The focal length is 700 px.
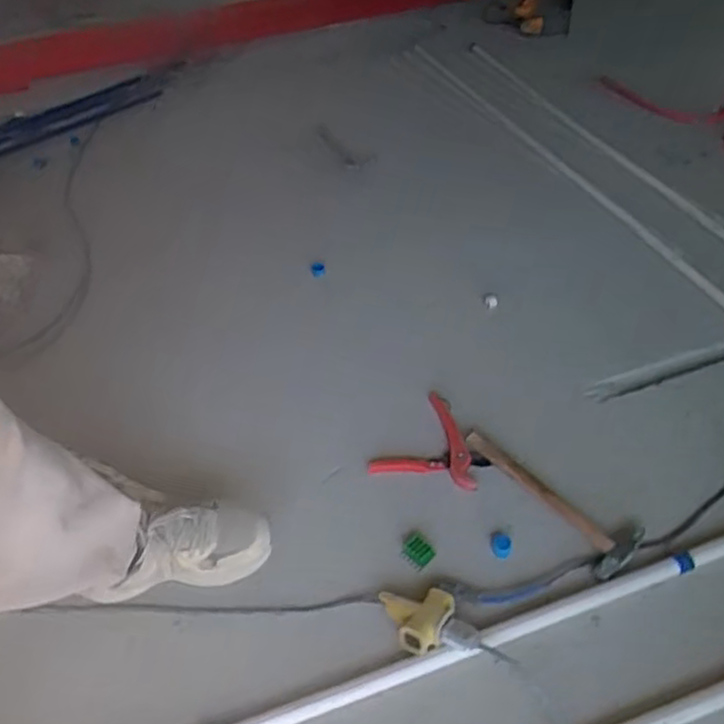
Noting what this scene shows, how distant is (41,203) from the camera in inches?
73.15

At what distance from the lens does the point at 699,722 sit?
838 millimetres

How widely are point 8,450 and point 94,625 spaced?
0.459 m

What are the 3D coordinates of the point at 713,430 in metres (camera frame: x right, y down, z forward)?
(0.584, 0.114, 1.168)

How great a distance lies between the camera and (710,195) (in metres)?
1.667

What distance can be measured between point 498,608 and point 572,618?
0.325ft

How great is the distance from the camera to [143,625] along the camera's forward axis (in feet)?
3.271

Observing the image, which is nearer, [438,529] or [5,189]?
[438,529]

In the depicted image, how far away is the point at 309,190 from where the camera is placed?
6.379 feet

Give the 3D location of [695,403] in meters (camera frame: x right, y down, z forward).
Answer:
(0.578, 0.072, 1.220)

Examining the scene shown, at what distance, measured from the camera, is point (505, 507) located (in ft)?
3.507

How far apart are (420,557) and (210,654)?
1.063 ft

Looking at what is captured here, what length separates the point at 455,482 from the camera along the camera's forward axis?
1106 mm

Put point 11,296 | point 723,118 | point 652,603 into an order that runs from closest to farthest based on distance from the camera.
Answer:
point 652,603, point 11,296, point 723,118

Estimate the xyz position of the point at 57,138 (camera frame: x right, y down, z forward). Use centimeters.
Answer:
(-90.1, -66.0, 208.1)

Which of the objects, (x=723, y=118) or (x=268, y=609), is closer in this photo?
(x=268, y=609)

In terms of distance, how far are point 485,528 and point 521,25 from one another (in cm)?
193.6

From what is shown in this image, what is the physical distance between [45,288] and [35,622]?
0.879 m

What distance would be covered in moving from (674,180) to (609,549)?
106.9 centimetres

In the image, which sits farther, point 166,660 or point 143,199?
point 143,199

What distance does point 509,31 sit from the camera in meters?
2.391

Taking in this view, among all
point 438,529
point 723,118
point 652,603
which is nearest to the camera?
point 652,603

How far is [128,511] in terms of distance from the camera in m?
0.833
